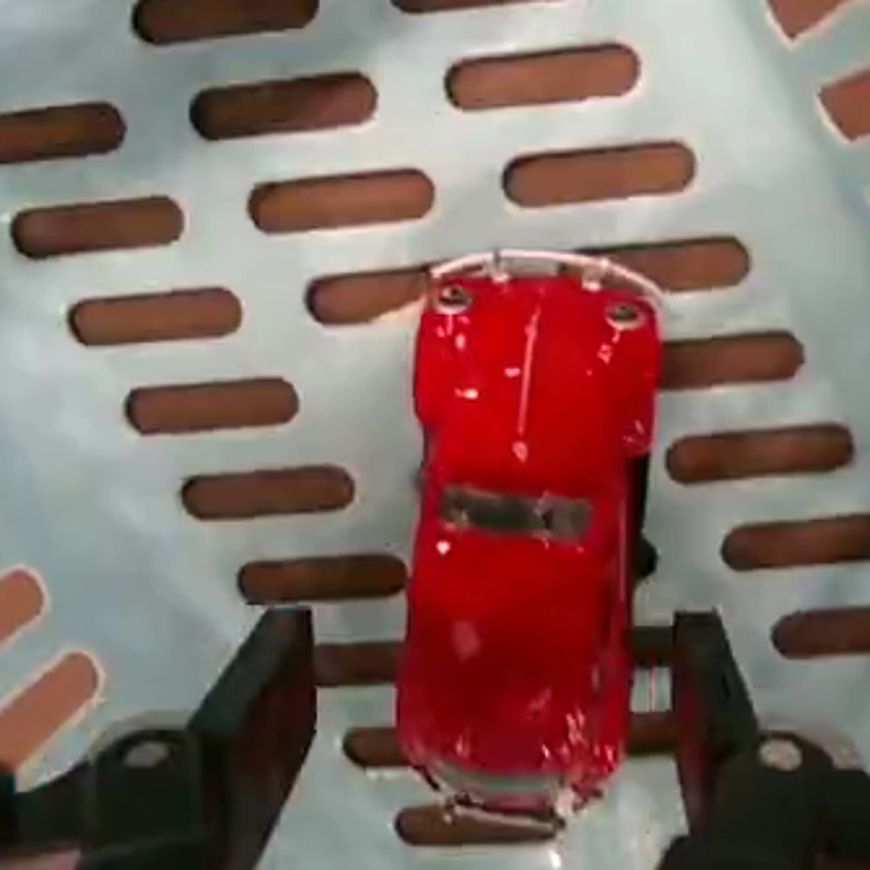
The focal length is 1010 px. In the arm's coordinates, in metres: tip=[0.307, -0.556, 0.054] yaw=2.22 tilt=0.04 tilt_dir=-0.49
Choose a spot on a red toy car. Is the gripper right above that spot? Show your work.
Red toy car: pixel (523, 538)
Going straight down, the gripper lands at: (503, 622)
Gap right in the image ≈ 0.003 m
Gap up in the image ≈ 0.014 m
Image right, in the arm's axes = (cos(yaw), sin(yaw)) = (cos(2.22), sin(2.22)) = (-0.605, 0.797)
Image up, in the arm's axes = (-sin(yaw), cos(yaw)) = (-0.797, -0.605)
Move = gap right * image right + gap up * image up = 0.003 * (-0.605, 0.797) + 0.014 * (-0.797, -0.605) = (-0.013, -0.006) m
New position = tip + move = (0.307, -0.556) + (-0.013, -0.006) = (0.294, -0.562) m
Length of the move = sqrt((-0.013)^2 + (-0.006)^2) = 0.014 m
Lined up (within 0.02 m)? 0.014 < 0.02, so yes
